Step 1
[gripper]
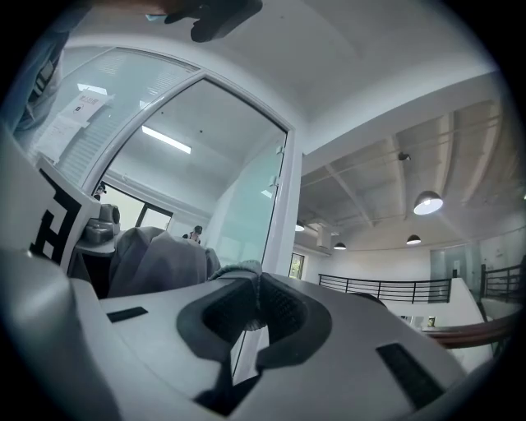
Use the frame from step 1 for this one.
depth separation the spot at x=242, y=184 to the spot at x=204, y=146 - 4.0ft
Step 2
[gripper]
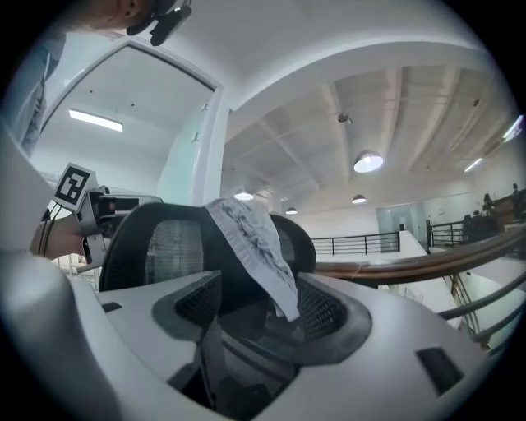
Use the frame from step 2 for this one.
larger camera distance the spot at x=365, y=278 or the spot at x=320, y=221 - the spot at x=320, y=221
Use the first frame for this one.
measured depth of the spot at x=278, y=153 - 3.1ft
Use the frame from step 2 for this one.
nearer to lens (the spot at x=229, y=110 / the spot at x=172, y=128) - the spot at x=229, y=110
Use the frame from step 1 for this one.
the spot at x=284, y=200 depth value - 2.5ft
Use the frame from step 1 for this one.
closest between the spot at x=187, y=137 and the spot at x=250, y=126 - the spot at x=250, y=126
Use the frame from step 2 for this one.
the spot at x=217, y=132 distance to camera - 2.4ft
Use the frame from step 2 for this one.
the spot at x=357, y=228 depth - 14.3ft
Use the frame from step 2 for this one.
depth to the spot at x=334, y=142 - 9.2ft
